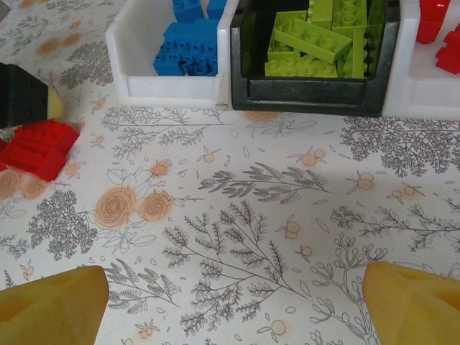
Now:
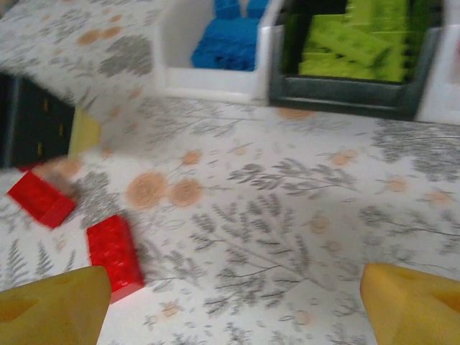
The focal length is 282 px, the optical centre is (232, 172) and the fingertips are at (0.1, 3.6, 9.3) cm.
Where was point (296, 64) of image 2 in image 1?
[260, 65]
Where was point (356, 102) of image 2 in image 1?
[321, 101]
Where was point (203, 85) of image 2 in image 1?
[166, 92]
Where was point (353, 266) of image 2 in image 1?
[327, 270]
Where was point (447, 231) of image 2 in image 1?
[417, 227]
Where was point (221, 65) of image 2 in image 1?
[184, 71]
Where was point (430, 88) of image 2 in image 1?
[393, 83]
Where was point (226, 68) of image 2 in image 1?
[188, 74]
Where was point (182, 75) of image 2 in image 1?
[144, 83]
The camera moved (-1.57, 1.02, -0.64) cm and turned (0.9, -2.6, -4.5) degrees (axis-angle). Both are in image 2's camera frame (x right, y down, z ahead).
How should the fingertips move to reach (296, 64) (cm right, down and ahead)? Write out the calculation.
Match in image 1: (260, 65)
Lens distortion: small
With the camera's turn undone = (260, 65) rotated by (-0.9, 2.6, 4.5) degrees = (281, 72)
Parallax in x = 281 − 296 = -15 px
Pixels from centre = 281 − 232 = 49 px
Depth = (focal length × move right − pixels from centre × move ahead) / parallax = (282 × (-1.57) − 49 × (-0.64)) / (-15) = (-442.74 − (-31.36)) / (-15) = -411.38 / (-15) = 27.4 cm
Right of the camera = (x − centre x) × depth / focal length = (296 − 232) × 27.4 / 282 = 6.2 cm
Down from the camera = (y − centre y) × depth / focal length = (64 − 172) × 27.4 / 282 = -10.5 cm
From the fingertips = (right, down, depth) − fingertips = (6.2, -10.5, 27.4) − (0.1, 3.6, 9.3) = (6.1, -14.1, 18.1) cm
Would closing now pinch that exact spot? no
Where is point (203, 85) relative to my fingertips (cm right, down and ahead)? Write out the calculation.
Match in image 1: (166, 92)
Lens distortion: small
With the camera's turn undone = (166, 92) rotated by (-0.9, 2.6, 4.5) degrees = (186, 93)
Parallax in x = 186 − 203 = -17 px
Pixels from centre = 186 − 232 = -46 px
Depth = (focal length × move right − pixels from centre × move ahead) / parallax = (282 × (-1.57) − (-46) × (-0.64)) / (-17) = (-442.74 − 29.44) / (-17) = -472.18 / (-17) = 27.8 cm
Right of the camera = (x − centre x) × depth / focal length = (203 − 232) × 27.8 / 282 = -2.9 cm
Down from the camera = (y − centre y) × depth / focal length = (85 − 172) × 27.8 / 282 = -8.6 cm
From the fingertips = (right, down, depth) − fingertips = (-2.9, -8.6, 27.8) − (0.1, 3.6, 9.3) = (-3.0, -12.2, 18.5) cm
Would closing now pinch that exact spot? no
